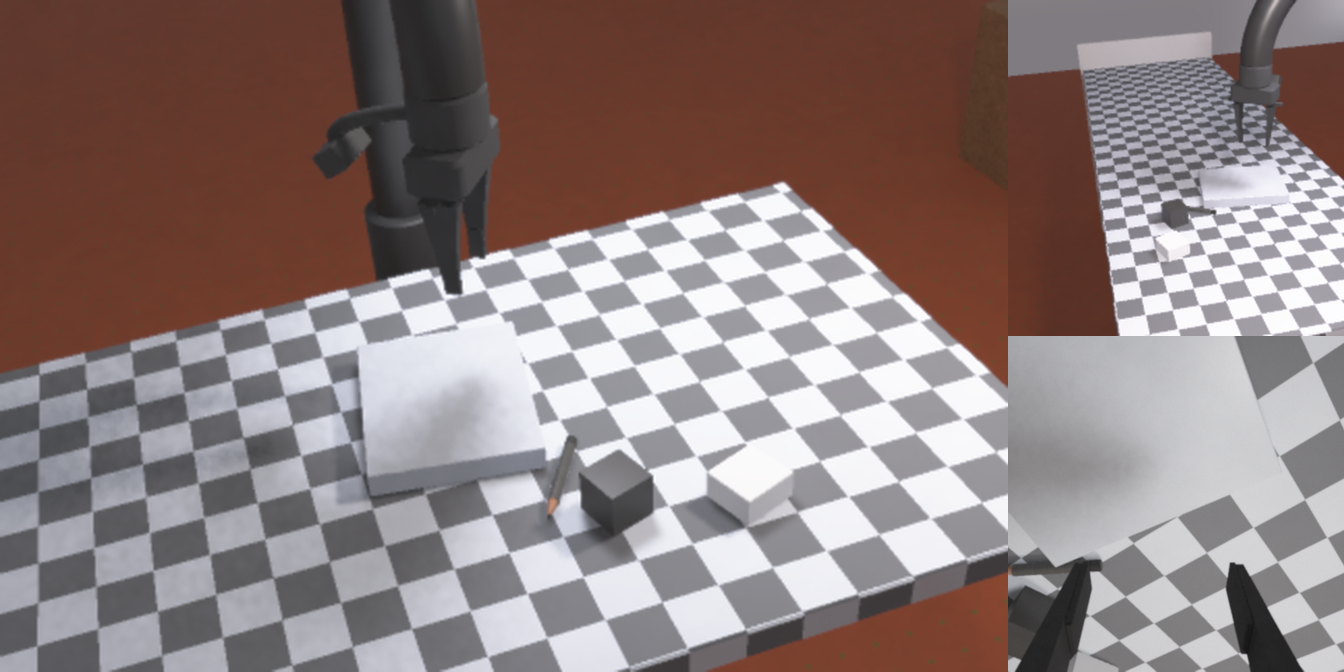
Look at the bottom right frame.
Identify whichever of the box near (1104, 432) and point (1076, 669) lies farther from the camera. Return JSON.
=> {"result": "point (1076, 669)"}
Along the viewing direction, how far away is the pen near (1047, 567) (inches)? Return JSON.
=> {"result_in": 11.2}
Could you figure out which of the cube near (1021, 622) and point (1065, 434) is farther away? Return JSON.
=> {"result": "cube near (1021, 622)"}
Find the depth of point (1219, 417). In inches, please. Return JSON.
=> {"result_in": 8.3}
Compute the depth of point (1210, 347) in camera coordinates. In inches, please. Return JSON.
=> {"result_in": 7.5}
